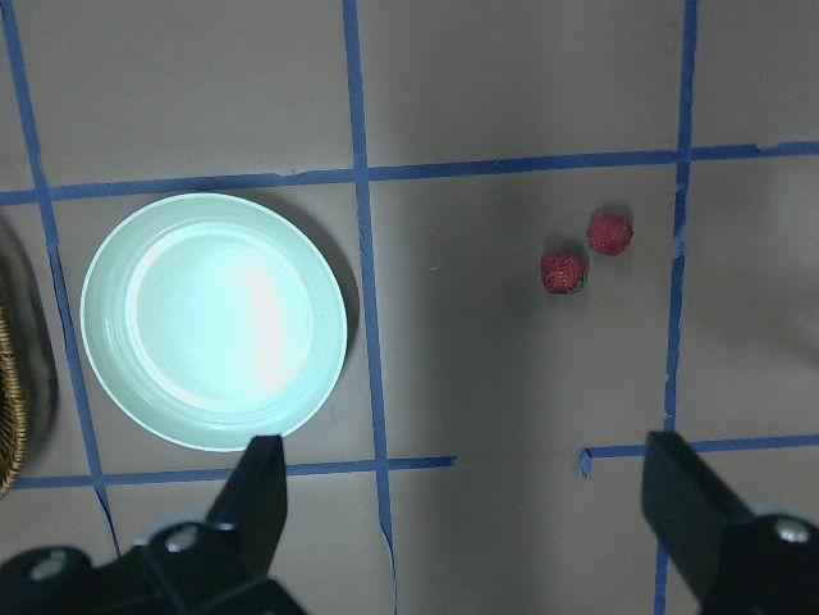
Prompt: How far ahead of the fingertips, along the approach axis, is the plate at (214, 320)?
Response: 0.302 m from the fingertips.

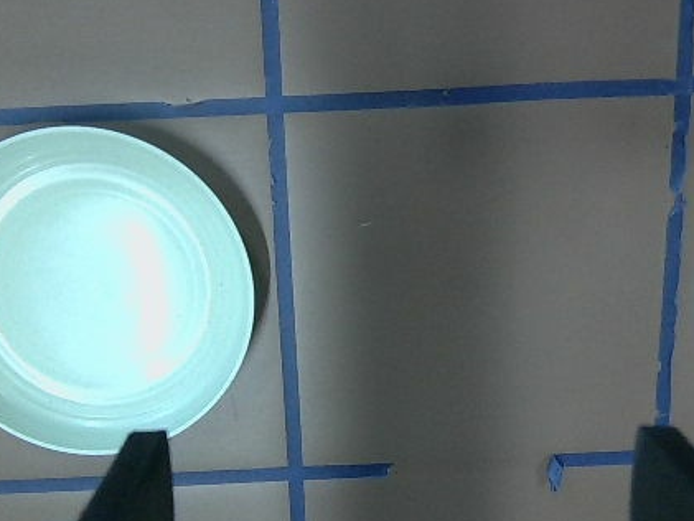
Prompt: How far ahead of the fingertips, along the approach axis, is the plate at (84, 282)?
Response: 0.307 m from the fingertips.

